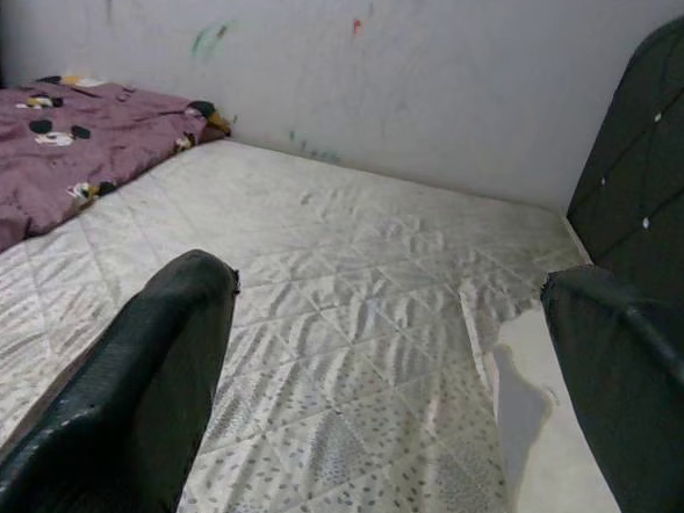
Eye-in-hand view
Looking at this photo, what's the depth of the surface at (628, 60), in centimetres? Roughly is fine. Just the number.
112
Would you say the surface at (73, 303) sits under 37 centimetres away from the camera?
No.
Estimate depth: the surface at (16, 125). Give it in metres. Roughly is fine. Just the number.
1.19
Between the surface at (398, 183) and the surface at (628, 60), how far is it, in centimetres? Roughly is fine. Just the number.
63
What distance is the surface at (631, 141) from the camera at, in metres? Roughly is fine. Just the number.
1.02
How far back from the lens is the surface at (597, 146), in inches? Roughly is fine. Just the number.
47
